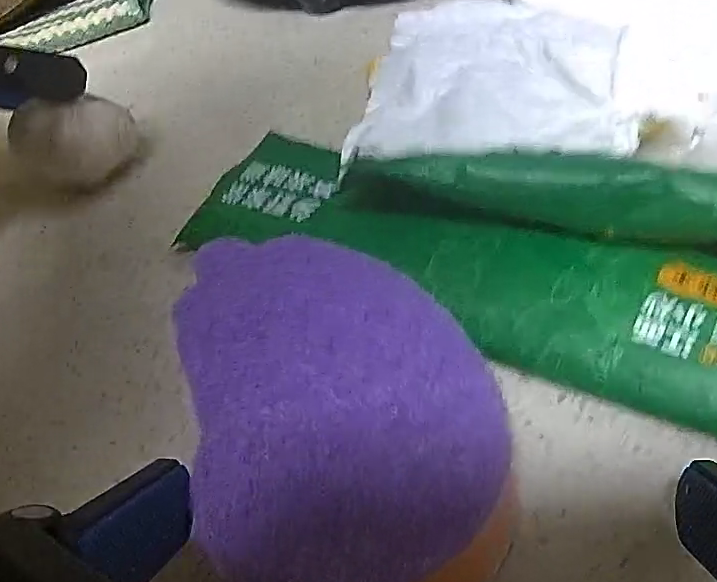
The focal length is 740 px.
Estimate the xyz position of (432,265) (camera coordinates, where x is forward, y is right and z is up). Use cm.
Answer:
(20.8, 2.1, 0.7)

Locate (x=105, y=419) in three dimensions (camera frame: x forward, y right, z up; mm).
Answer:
(213, -76, -38)

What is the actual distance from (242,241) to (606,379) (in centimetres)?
11.8

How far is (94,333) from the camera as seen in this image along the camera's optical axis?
0.242 metres

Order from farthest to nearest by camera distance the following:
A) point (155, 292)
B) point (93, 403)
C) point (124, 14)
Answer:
point (124, 14) → point (155, 292) → point (93, 403)

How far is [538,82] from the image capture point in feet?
0.774

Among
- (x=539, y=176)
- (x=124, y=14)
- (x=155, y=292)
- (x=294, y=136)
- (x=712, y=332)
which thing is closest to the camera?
(x=712, y=332)

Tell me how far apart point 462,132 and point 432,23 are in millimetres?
87

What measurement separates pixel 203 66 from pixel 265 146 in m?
0.122

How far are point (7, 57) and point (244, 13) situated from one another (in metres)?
0.213

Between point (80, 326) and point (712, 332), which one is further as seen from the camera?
point (80, 326)

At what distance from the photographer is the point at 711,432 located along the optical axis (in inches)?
6.35

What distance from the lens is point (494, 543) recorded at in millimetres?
150

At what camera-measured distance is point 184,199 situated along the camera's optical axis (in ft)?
0.933

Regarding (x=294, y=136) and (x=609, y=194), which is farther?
(x=294, y=136)

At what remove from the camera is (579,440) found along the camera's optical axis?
0.579 ft

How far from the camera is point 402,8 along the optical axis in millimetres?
369

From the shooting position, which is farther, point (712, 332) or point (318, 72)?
point (318, 72)

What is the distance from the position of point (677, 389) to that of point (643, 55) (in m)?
0.118

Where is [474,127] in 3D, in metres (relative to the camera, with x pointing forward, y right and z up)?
(0.224, 0.035, 0.050)

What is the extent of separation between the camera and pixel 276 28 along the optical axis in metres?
0.381

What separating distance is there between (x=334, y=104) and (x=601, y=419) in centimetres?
18.7

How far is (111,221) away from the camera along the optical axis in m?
0.284
